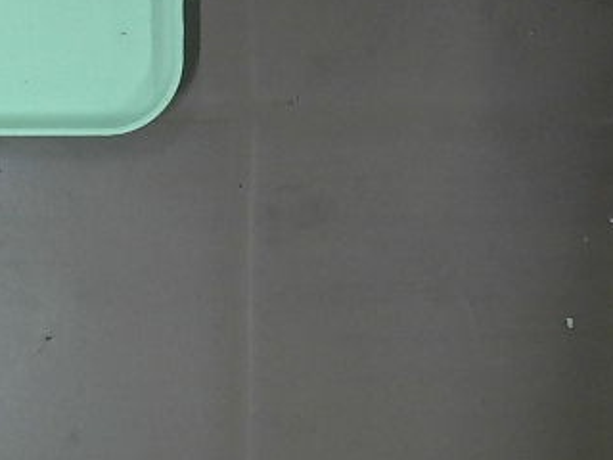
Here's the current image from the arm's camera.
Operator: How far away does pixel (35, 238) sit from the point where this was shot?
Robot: The depth is 410 mm.
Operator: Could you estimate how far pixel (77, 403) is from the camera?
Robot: The camera is 426 mm from pixel (77, 403).
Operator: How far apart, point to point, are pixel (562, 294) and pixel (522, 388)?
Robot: It comes to 50 mm.
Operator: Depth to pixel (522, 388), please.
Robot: Pixel (522, 388) sits about 451 mm away.
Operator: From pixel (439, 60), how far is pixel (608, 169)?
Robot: approx 96 mm
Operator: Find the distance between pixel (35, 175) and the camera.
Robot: Maybe 406 mm.
